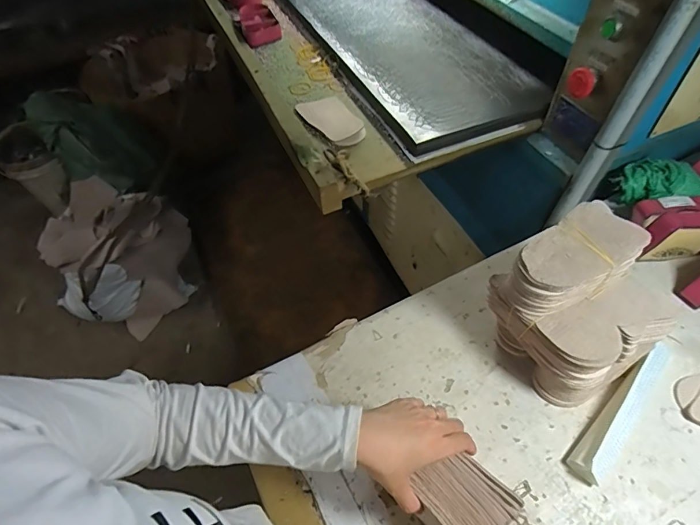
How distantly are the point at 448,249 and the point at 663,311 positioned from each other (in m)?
0.66

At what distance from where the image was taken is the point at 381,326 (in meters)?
0.62

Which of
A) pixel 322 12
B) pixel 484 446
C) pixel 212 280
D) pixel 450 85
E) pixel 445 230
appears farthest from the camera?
pixel 212 280

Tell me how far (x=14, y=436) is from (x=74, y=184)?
1824 millimetres

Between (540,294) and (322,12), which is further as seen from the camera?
(322,12)

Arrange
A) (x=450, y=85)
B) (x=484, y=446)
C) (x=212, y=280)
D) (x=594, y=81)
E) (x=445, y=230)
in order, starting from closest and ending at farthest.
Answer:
(x=484, y=446), (x=594, y=81), (x=450, y=85), (x=445, y=230), (x=212, y=280)

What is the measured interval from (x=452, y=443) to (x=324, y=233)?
136.1 cm

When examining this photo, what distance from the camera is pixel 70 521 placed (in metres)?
0.20

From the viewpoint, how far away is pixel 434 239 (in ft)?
3.92

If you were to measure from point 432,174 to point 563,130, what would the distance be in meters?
0.31

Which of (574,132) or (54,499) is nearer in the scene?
(54,499)

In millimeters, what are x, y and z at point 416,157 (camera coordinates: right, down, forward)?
(105, -165, 667)

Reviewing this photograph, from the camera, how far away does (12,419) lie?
0.21 metres

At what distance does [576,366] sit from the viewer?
45.6 centimetres

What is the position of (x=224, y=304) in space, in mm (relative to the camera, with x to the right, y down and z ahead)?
(-499, 166, 1682)

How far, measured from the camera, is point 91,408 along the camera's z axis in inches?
11.87

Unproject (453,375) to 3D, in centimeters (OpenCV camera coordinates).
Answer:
(13.9, 15.1, 56.8)

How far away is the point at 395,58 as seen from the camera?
80.8 cm

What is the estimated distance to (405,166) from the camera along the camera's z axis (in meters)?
0.66

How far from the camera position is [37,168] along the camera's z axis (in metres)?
1.75

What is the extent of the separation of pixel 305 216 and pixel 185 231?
0.47 meters

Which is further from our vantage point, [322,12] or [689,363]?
[322,12]

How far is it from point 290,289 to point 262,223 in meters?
0.32
